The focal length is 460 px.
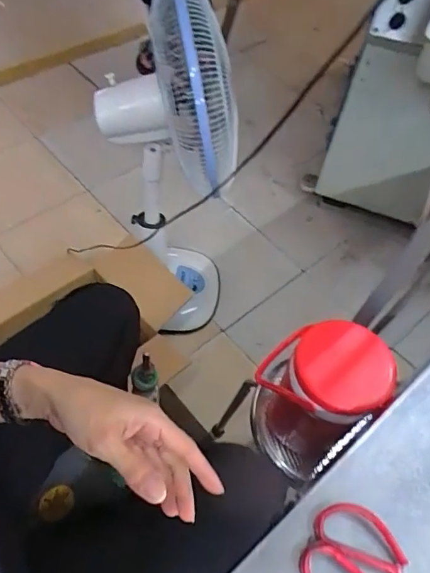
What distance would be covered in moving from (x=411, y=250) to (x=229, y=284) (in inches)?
39.39

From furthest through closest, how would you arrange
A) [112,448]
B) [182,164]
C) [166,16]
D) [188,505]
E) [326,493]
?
1. [182,164]
2. [166,16]
3. [326,493]
4. [188,505]
5. [112,448]

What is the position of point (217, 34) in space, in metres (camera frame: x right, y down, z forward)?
(0.005, -0.455, 0.842)

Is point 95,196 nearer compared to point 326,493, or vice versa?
point 326,493

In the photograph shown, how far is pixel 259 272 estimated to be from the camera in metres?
1.69

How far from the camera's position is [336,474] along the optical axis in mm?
534

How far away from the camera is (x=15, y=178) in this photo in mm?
1848

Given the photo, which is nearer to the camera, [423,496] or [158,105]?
[423,496]

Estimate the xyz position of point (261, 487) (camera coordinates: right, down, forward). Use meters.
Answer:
(0.055, 0.238, 0.536)

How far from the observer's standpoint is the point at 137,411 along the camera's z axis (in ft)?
1.18

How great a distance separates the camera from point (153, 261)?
1.34 meters

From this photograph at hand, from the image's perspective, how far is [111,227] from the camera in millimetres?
1677

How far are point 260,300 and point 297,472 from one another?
0.87 m

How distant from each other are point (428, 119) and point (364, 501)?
120.0 cm

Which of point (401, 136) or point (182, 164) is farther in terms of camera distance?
point (401, 136)

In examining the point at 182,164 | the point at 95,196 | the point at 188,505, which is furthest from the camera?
the point at 95,196

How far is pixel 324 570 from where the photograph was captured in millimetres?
482

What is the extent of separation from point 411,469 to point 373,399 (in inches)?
3.92

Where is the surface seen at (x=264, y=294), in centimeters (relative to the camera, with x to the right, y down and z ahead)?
(17.6, 3.0, 162.4)

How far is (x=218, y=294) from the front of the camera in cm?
161.1

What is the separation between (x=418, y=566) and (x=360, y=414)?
0.19 m

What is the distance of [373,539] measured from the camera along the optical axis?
1.641 ft

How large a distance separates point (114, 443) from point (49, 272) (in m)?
1.30
